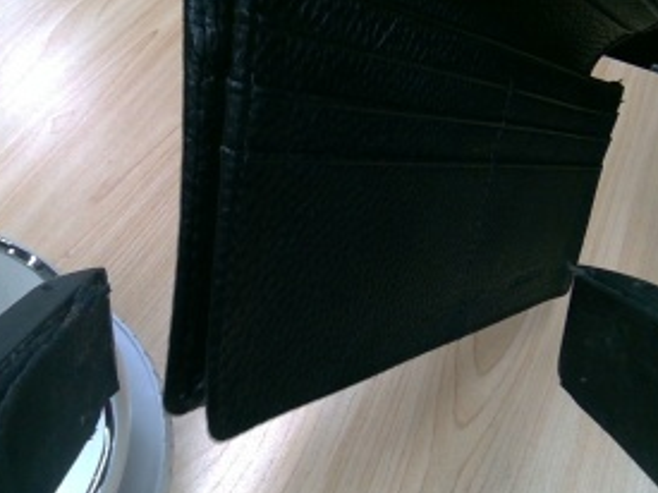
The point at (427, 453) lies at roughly 22.9 cm from the camera.
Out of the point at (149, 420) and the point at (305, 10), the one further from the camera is the point at (149, 420).
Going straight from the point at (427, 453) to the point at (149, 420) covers 12.1 cm.
